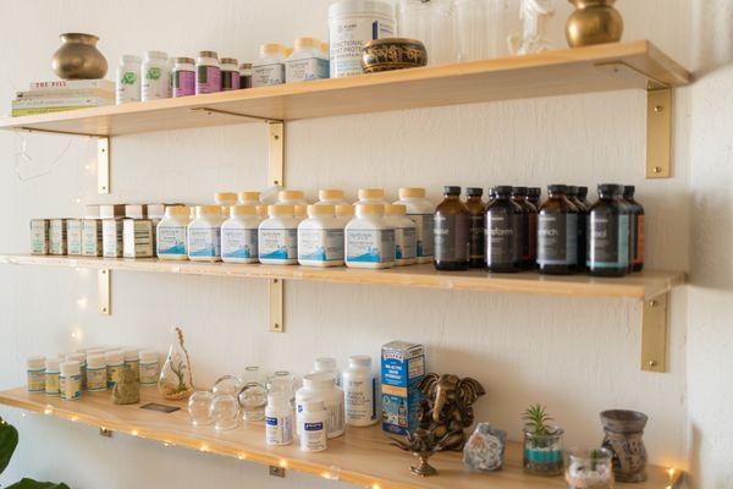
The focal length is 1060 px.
How long is the brown glass bottle with label seen at (x=452, y=232) physically?

0.14 m

What would the white supplement bottle seen at (x=420, y=220) measure tip to tip?

0.14 m

More than 0.043 m wide: is that true of the amber glass bottle seen at (x=557, y=234)?

Yes

Determine whether the brown glass bottle with label seen at (x=452, y=232) is narrower than 0.033 m.

No

Tell me the width of the brass pot seen at (x=78, y=58) in the real world.

0.11 m

